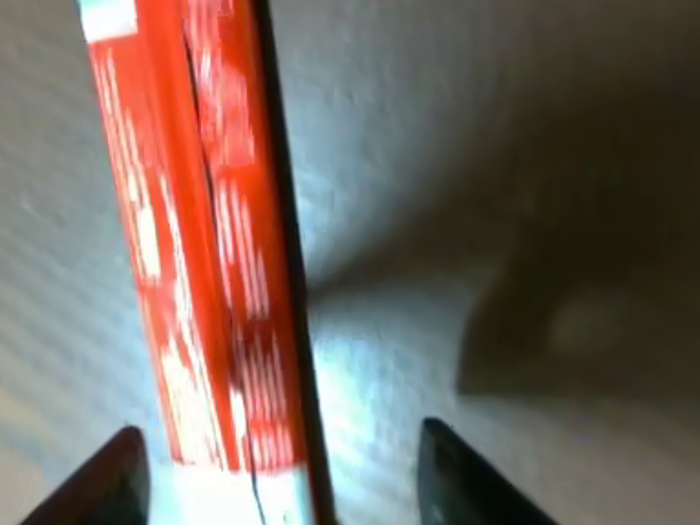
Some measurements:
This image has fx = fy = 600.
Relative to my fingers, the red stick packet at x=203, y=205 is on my left.
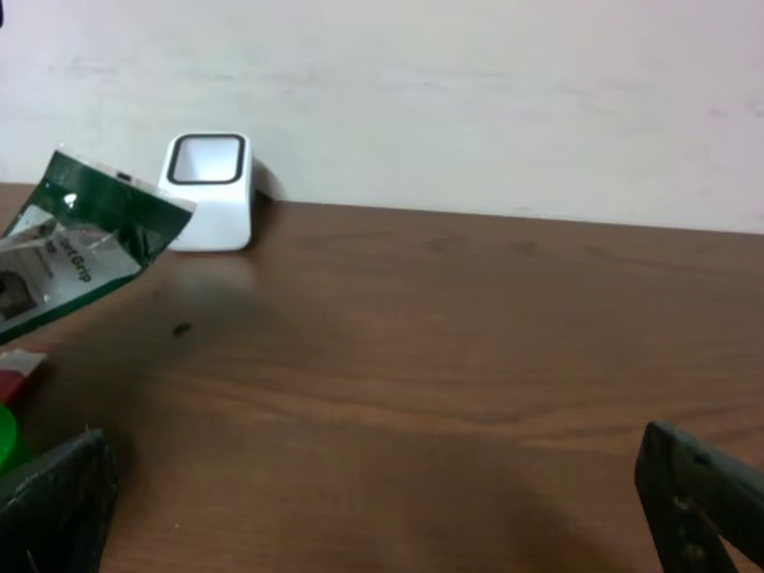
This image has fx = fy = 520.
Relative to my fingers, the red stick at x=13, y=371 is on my left.
